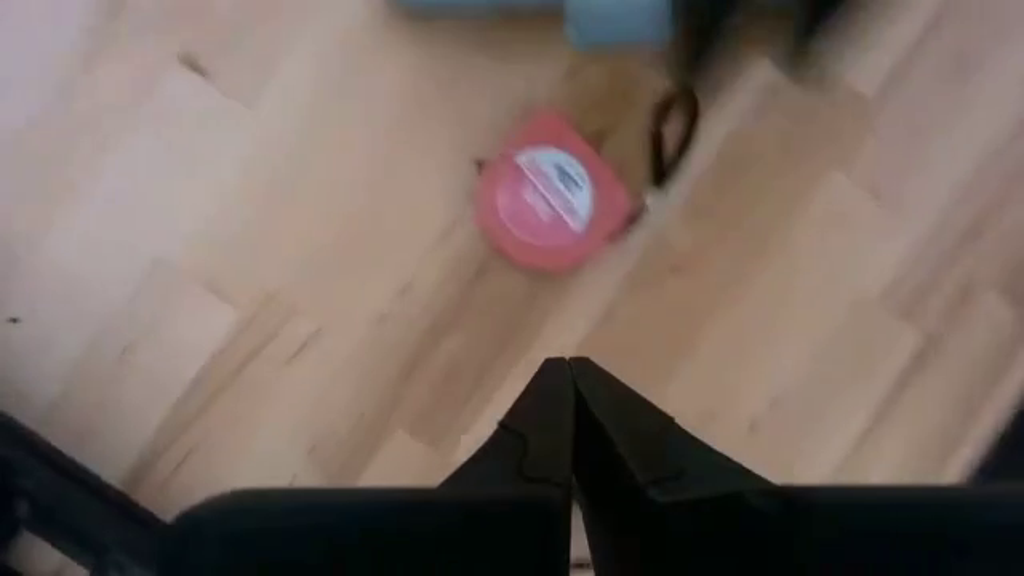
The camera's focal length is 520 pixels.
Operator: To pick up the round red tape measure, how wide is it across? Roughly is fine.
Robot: 0.06 meters
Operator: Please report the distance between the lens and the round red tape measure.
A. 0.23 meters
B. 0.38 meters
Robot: A. 0.23 meters
